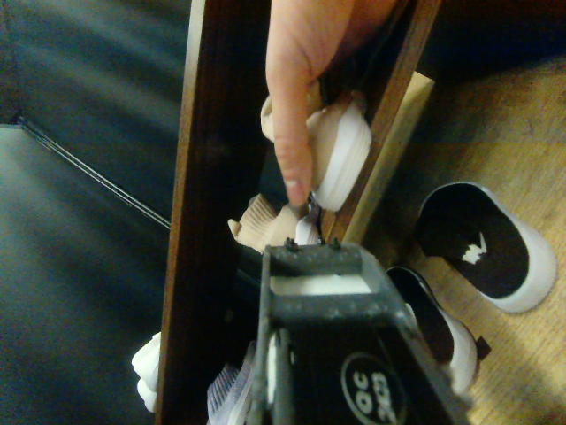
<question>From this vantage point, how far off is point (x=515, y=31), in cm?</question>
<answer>15.9 cm</answer>
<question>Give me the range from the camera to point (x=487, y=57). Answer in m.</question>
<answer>0.197 m</answer>
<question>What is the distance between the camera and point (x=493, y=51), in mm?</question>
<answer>187 mm</answer>
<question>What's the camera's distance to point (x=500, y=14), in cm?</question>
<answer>15.2 cm</answer>
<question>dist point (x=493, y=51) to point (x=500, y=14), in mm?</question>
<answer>42 mm</answer>
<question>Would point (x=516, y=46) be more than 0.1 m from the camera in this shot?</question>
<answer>yes</answer>
